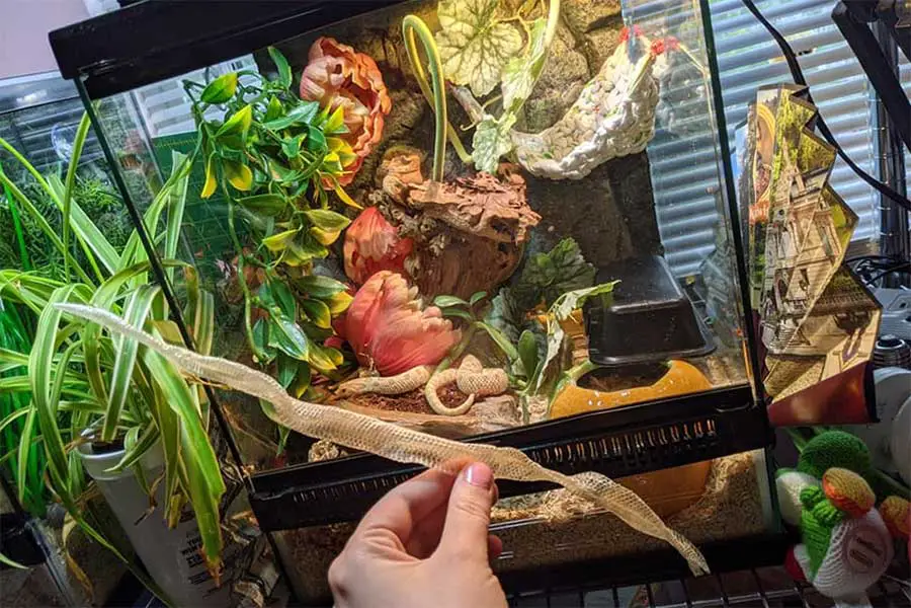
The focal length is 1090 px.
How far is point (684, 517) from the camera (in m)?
0.800
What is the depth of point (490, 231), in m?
0.762
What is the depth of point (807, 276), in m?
0.765
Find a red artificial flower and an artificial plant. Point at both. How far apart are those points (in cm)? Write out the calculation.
Red artificial flower: at (348, 94), depth ≈ 76.6 cm
Artificial plant: at (278, 212), depth ≈ 78.7 cm
Gap across the image ≈ 9.6 cm
Depth gap = 78.7 - 76.6 = 2.1 cm
Straight-line distance = √(gap across the image² + depth gap²) = √(9.6² + 2.1²) = 9.8 cm
